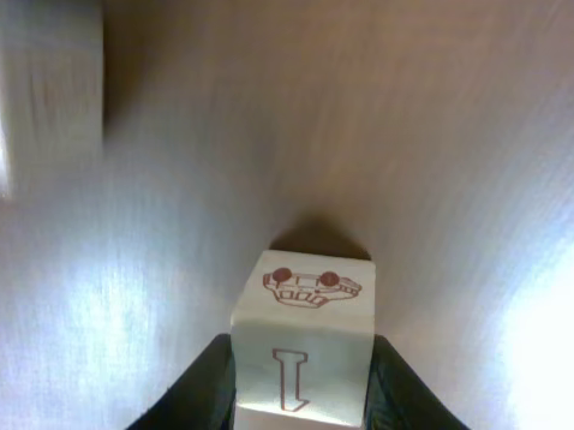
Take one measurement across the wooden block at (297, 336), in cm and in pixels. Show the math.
Physical size ≈ 3.1 cm
Endpoints: (231, 329), (372, 345)
Size in pixels = √((372 − 231)² + (345 − 329)²) = 142 px
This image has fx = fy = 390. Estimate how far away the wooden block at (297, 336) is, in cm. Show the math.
Depth = focal length × physical size ÷ size in pixels = 390 × 3.1 ÷ 142 = 8.5 cm
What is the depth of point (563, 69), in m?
0.08
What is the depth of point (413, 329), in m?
0.11
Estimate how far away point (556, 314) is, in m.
0.10
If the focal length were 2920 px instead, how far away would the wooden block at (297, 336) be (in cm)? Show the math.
Depth = focal length × physical size ÷ size in pixels = 2920 × 3.1 ÷ 142 = 63.7 cm
